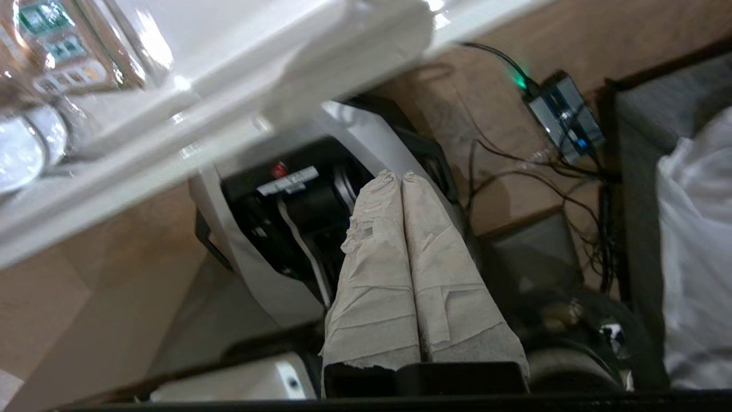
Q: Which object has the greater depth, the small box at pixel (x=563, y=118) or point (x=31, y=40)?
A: small box at pixel (x=563, y=118)
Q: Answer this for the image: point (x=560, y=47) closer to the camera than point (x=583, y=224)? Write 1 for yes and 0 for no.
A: 1
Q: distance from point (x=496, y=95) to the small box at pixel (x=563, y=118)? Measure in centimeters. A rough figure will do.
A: 17
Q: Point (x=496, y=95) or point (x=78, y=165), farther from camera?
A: point (x=496, y=95)
